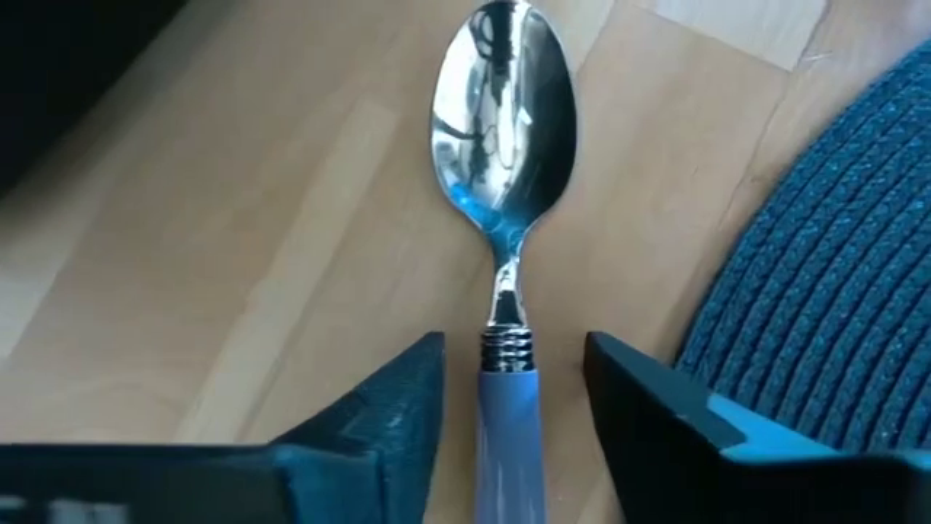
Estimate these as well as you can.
Gripper needs to face the metal spoon at 502,133. What's the shift across and up/down? Round it. Don't use digits.
Left: zero centimetres, up: five centimetres
camera image wise should i go up or down to be aiming at the pale blue handle at 509,438
Down
Question for the scene: gripper goes 3.4 centimetres ahead in its facing direction — is the metal spoon at 502,133 still beyond it?
No
